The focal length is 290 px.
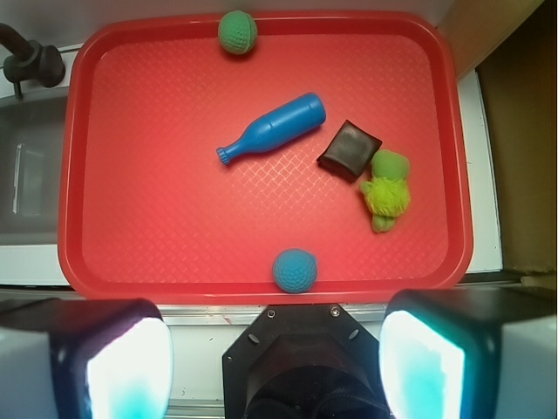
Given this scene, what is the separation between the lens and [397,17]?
0.969ft

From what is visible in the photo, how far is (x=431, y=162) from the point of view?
0.290 metres

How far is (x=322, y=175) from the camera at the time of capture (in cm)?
29.6

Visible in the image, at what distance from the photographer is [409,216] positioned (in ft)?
0.939

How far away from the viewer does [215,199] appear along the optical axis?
29.9 cm

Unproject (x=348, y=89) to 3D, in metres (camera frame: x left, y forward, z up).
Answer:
(-0.090, 0.305, 0.134)

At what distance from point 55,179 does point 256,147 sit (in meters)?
0.228

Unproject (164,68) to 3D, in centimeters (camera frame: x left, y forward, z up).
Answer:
(11.3, 31.5, 16.3)

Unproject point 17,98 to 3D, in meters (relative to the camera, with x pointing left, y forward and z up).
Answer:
(0.298, 0.315, 0.139)

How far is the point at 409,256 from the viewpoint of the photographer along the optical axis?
0.928ft

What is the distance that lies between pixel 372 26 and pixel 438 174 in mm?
177

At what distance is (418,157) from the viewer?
11.49 inches

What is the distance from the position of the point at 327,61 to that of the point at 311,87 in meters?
0.036

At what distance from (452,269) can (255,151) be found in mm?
224

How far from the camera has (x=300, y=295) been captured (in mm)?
270

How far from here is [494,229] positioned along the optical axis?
0.281m

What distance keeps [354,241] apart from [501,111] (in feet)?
0.665

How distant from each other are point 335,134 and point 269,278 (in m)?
0.164
